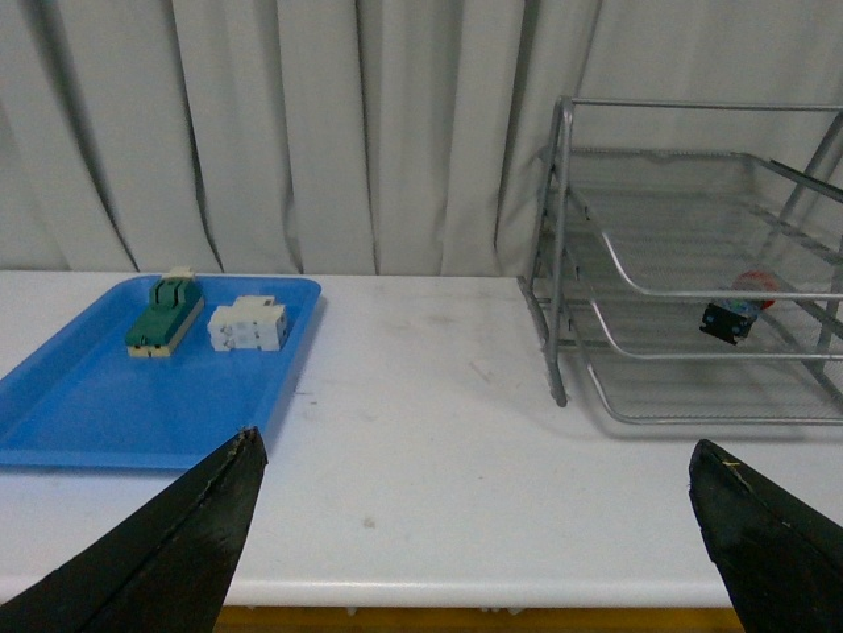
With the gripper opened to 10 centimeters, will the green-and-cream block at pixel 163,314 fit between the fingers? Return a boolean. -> true
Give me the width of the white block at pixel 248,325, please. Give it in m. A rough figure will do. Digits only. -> 0.08
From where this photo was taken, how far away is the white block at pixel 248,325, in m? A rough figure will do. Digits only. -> 0.58
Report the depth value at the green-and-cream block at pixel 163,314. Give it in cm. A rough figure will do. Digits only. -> 61
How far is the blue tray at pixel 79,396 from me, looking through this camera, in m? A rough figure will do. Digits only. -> 0.53
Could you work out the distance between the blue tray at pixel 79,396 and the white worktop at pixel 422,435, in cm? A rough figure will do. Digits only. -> 35
